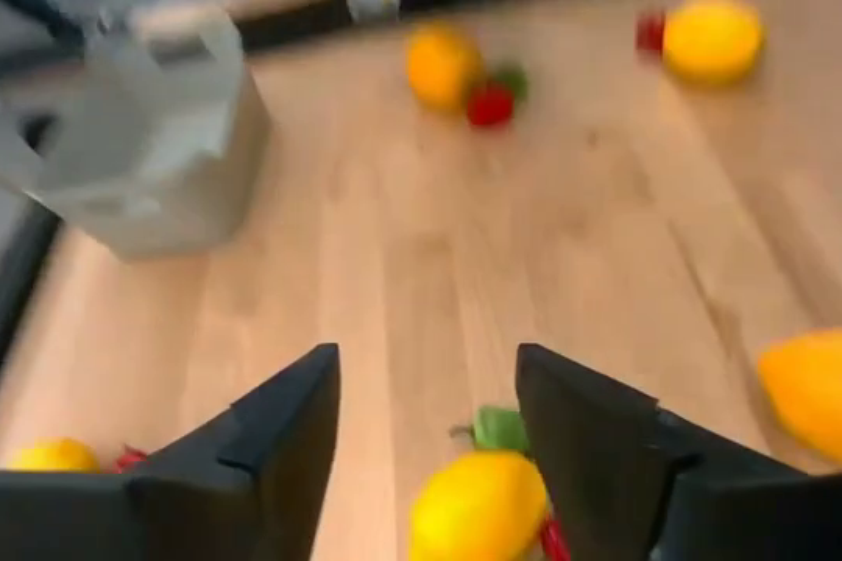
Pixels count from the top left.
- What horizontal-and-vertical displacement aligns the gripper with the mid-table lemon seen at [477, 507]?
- 2.9 centimetres to the right, then 10.9 centimetres down
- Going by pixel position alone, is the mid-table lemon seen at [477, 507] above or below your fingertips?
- below
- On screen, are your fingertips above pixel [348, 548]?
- yes
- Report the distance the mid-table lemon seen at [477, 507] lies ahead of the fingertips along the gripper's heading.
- 7.6 centimetres
